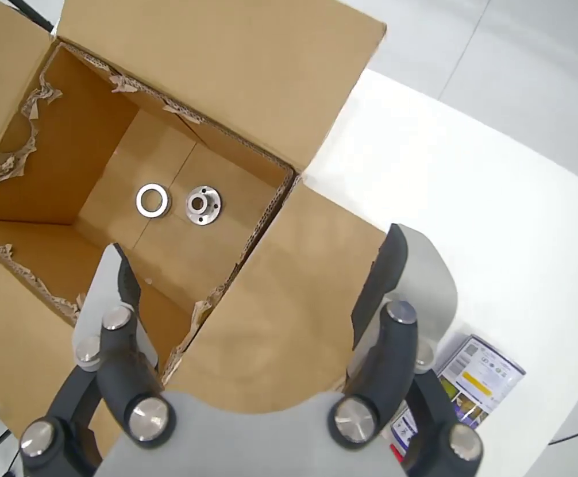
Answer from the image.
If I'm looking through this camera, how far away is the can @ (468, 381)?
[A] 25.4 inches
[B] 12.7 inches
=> B
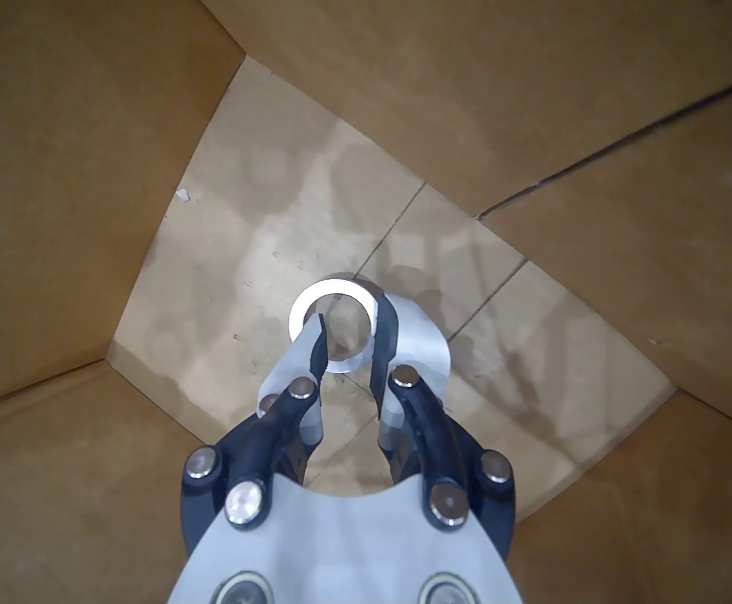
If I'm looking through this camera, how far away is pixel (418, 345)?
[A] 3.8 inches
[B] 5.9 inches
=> A
